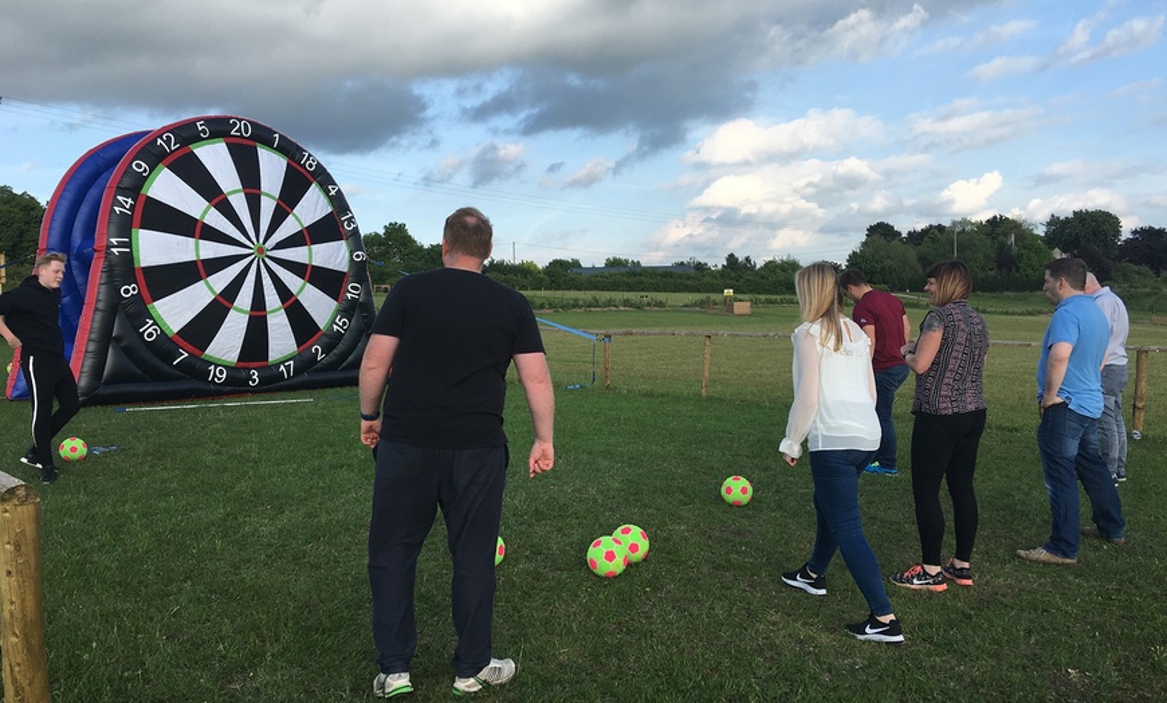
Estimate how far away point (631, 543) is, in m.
4.914
